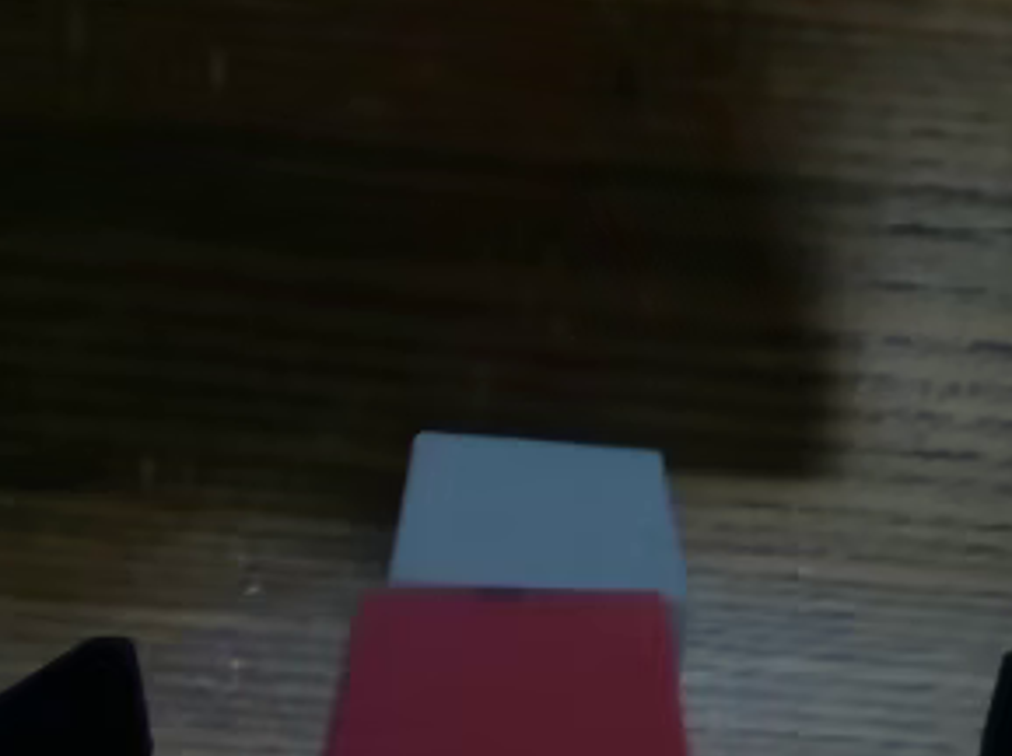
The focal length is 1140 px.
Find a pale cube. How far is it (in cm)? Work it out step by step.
Pixel: (544, 516)
Edges: (399, 508), (672, 519)
Size in the image = √((672 − 399)² + (519 − 508)²) = 273 px
Real size ≈ 2.6 cm
Distance = focal length × real size ÷ size in the image = 1140 × 2.6 ÷ 273 = 10.9 cm
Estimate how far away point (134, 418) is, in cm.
11.7
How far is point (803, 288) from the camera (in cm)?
11.4
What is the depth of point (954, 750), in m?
0.14
